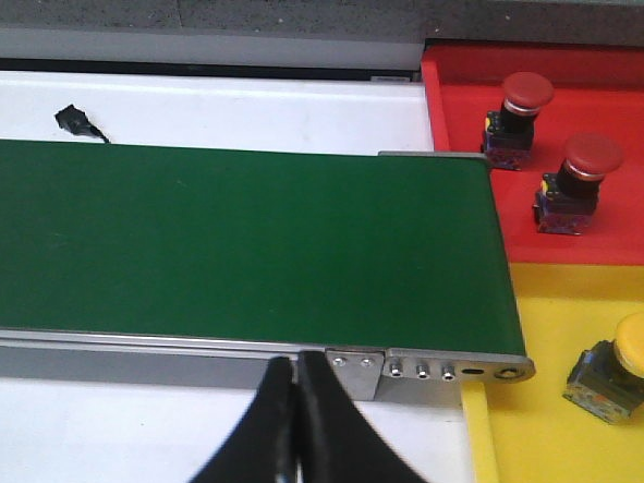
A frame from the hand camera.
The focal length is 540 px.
Checking: how far is the yellow tray @ 550,462 from my camera right now (cm)? Leave out the unit.
32.3
Report the horizontal and vertical correction that brings the gripper in line with the yellow tray @ 550,462. Give it in cm.
right 15.0; down 16.2
Gripper needs to face the red button @ 529,89. What's the shift across and up/down (cm)?
right 17.4; up 4.0
Along the approach direction, how far must the gripper still advance to reach the yellow button @ 630,329 (cm)? Leave out the unit.
16.0
To center the gripper on the yellow button @ 630,329, go left or right?
right
How far should the end effector advance along its axis to be level with the red button @ 529,89 (cm)? Leave out the unit.
32.8
